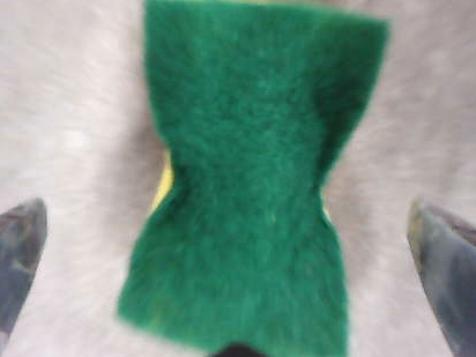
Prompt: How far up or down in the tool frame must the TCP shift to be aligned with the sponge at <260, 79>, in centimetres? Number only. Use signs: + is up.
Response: 3.1

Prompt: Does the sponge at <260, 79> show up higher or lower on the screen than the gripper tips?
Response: higher

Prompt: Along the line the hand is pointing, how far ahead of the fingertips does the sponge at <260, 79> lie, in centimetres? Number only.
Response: 1.5

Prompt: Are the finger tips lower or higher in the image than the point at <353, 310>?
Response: higher

